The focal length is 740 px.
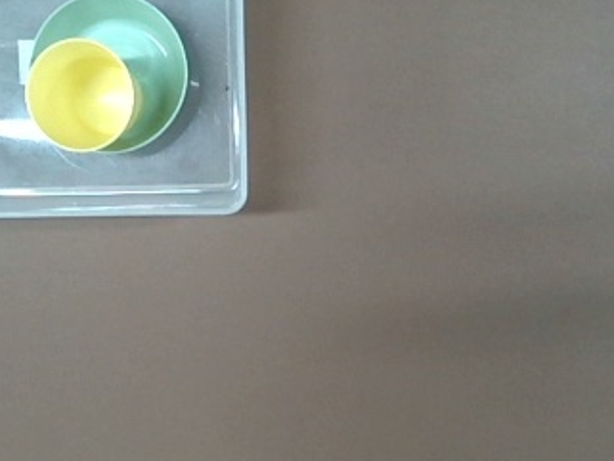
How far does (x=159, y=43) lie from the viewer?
0.568m

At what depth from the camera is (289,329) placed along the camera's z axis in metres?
0.617

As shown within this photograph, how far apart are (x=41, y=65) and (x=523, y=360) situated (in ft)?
1.448

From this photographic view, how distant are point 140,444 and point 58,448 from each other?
0.071 metres

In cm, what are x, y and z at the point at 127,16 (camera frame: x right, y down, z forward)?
(-13.9, -16.5, 56.6)

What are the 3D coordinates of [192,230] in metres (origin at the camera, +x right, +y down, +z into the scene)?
(-0.095, 0.000, 0.606)

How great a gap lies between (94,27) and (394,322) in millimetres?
337

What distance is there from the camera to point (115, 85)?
1.675 ft

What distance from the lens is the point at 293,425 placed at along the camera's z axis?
2.051 feet

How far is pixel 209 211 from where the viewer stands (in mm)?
528

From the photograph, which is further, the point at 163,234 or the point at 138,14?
the point at 163,234

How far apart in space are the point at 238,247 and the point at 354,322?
115mm

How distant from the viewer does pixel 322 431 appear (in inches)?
24.67

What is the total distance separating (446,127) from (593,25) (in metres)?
0.140

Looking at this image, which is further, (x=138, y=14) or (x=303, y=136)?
(x=303, y=136)

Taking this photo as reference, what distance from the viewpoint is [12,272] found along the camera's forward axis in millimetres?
604

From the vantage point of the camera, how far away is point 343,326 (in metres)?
0.618

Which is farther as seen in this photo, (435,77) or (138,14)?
(435,77)

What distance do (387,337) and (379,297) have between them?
35 millimetres

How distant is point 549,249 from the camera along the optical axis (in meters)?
0.618

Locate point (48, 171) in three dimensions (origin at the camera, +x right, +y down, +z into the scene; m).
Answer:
(-0.212, -0.048, 0.597)
